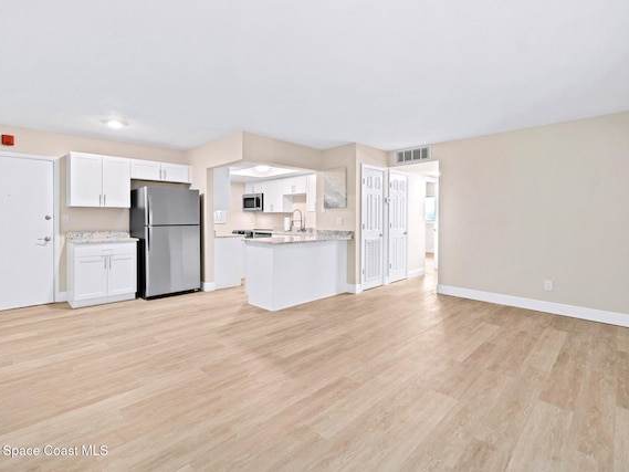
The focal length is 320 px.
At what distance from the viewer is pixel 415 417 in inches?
79.6

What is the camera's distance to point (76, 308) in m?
4.35

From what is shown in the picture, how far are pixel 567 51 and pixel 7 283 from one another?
260 inches

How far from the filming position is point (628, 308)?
3.77 metres

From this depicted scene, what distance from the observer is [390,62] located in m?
2.61

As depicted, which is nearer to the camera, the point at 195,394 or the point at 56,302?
the point at 195,394

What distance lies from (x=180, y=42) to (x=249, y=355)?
2555 millimetres

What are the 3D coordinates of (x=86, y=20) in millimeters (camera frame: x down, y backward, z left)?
(-1381, -2063, 1461)

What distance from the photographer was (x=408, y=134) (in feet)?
15.6

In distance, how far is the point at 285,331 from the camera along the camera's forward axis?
3.55 meters

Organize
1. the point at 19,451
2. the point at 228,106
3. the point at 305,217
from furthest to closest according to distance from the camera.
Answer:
the point at 305,217, the point at 228,106, the point at 19,451

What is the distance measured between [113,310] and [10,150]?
254 cm

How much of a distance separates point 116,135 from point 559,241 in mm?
6300

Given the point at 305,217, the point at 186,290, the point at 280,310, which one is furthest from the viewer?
the point at 305,217

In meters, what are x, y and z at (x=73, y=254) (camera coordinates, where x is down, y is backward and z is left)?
(0.26, -4.42, 3.31)

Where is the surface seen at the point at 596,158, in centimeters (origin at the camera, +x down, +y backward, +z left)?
(-93, -394, -340)

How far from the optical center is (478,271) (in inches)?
194

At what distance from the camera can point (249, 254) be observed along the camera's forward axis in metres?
4.67

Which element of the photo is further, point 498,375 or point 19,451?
point 498,375

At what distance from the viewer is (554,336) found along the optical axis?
3425 millimetres

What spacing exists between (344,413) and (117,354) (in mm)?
2147

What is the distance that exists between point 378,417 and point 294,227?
6335 mm

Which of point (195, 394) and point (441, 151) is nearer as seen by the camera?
point (195, 394)
